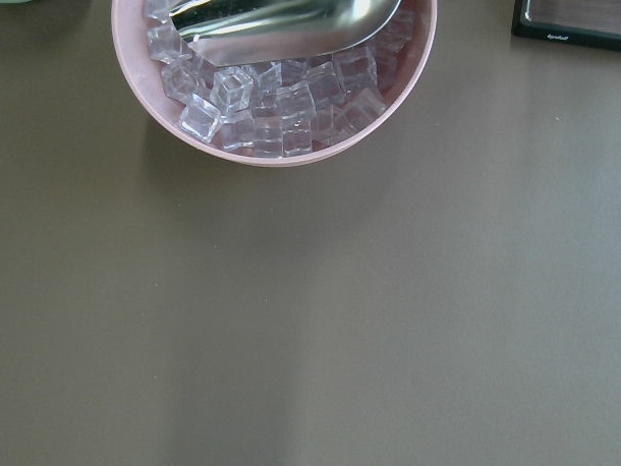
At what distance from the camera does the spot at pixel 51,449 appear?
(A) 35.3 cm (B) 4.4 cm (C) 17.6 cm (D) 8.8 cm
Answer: A
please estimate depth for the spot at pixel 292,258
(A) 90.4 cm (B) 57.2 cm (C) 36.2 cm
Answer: C
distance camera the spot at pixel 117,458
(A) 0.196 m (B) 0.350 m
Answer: B
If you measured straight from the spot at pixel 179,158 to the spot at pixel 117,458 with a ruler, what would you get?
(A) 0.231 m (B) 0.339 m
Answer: A
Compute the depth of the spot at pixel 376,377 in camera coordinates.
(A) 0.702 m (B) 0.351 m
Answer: B
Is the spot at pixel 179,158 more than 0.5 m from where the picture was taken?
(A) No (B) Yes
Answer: A
